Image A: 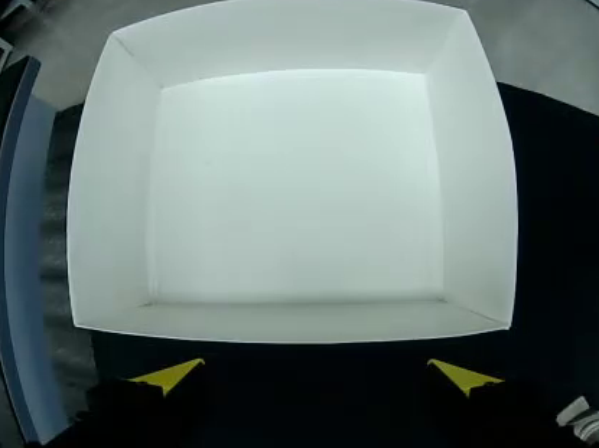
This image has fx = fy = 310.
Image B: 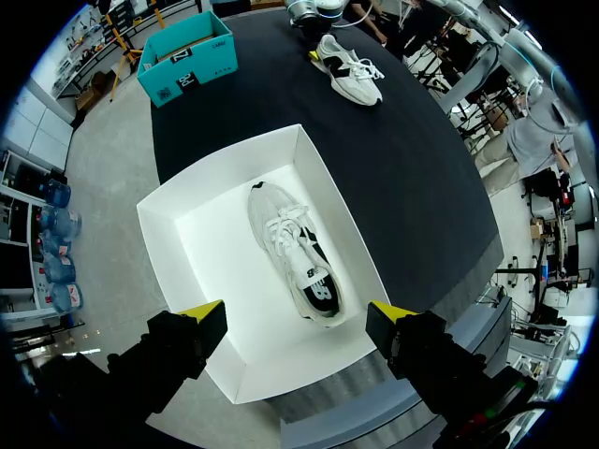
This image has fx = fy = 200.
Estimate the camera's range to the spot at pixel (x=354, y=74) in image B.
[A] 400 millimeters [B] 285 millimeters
[A]
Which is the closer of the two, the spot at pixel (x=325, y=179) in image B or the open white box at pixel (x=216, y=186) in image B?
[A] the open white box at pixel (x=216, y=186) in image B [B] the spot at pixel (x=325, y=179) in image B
[B]
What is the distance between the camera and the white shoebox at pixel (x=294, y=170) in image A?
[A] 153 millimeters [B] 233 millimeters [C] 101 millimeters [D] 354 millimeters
[D]
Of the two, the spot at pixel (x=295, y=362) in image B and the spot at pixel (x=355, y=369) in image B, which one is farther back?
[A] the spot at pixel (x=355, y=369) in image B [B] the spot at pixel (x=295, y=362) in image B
[A]
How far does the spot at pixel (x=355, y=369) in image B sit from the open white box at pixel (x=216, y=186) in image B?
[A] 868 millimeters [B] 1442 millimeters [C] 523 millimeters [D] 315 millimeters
[C]
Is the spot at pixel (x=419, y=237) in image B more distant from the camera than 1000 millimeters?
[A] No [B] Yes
[A]
